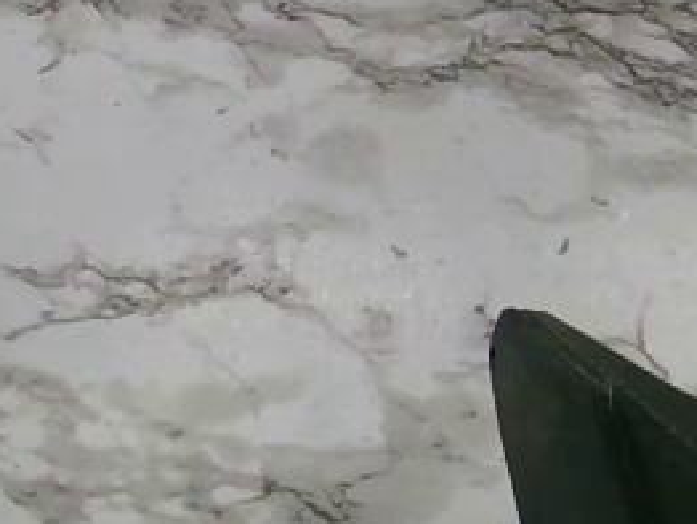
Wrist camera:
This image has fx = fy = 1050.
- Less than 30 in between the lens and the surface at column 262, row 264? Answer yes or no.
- Yes
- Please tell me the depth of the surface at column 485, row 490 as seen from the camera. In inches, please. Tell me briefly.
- About 13.8 in from the camera.
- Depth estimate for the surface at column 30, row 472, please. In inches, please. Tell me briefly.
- It's about 13.8 in away.
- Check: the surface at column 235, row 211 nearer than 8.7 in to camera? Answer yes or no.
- No
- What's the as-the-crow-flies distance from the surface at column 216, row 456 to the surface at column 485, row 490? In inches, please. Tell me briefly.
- That's roughly 3.5 in.
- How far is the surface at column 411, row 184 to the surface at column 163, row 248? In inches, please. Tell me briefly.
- Roughly 3.5 in in a straight line.
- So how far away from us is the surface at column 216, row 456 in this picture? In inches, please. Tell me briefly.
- The camera is 13.9 in from the surface at column 216, row 456.
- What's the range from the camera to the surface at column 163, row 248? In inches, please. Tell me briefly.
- 14.2 in from the camera.
